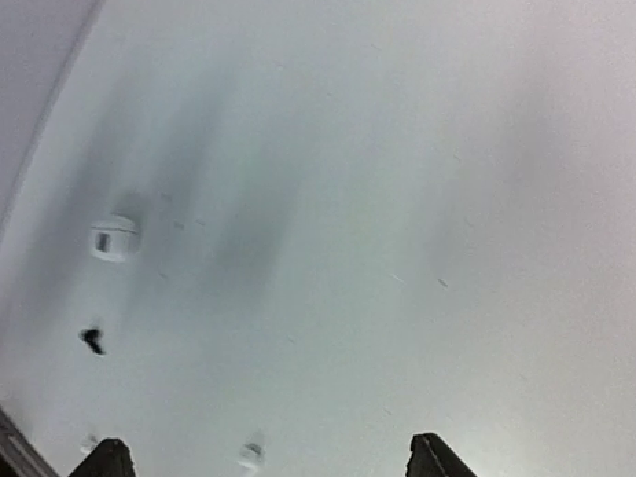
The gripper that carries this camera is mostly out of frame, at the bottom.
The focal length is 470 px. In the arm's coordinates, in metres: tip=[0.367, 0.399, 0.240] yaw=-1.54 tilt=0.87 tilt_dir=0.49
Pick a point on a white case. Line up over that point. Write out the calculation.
White case: at (114, 239)
Going straight down, the gripper lands at: (436, 388)
Offset right in the image ≈ -0.289 m
Offset up in the image ≈ 0.142 m
Image right, in the arm's axes = (cos(yaw), sin(yaw)) = (cos(-1.54), sin(-1.54)) = (0.031, -1.000)
Image up, in the arm's axes = (-sin(yaw), cos(yaw)) = (1.000, 0.031)
Move = offset right × image right + offset up × image up = -0.289 × (0.031, -1.000) + 0.142 × (1.000, 0.031) = (0.133, 0.293) m
Goal = tip + move = (0.367, 0.399) + (0.133, 0.293) = (0.500, 0.692) m
Length of the move = √(0.133² + 0.293²) = 0.322 m
Lined up before the move (within 0.02 m)? 0.322 ≥ 0.02, so no
